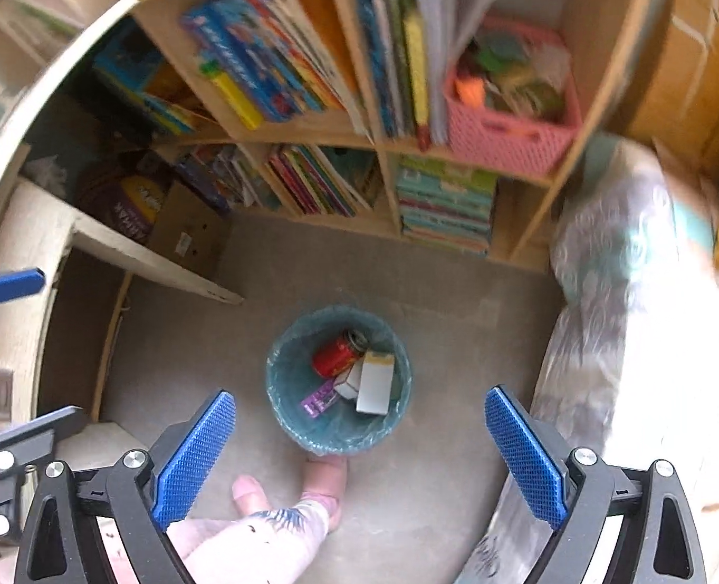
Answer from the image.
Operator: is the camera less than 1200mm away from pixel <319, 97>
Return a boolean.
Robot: True
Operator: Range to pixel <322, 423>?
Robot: About 568mm from the camera.
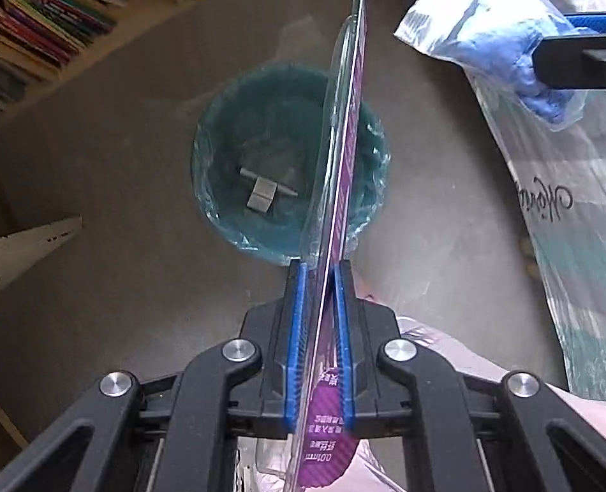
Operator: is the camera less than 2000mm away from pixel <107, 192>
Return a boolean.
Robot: True
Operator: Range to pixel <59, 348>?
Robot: About 717mm from the camera.
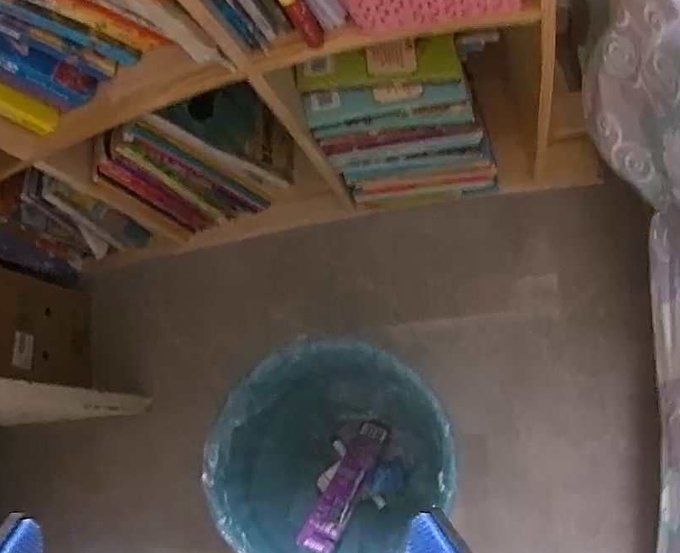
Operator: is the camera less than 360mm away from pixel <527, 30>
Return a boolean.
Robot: False
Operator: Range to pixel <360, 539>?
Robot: About 499mm from the camera.
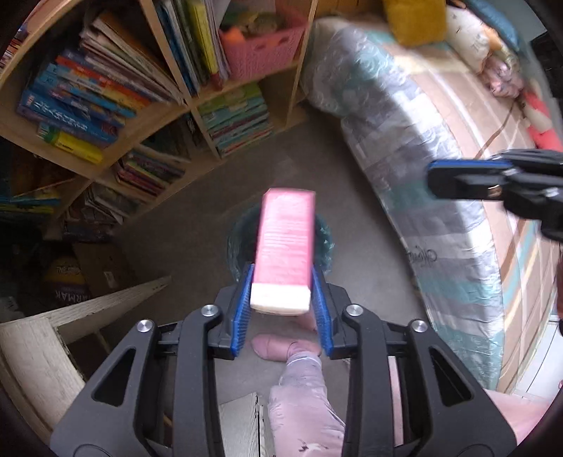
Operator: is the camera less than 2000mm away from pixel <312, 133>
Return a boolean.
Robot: True
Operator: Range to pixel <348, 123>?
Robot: About 592mm from the camera.
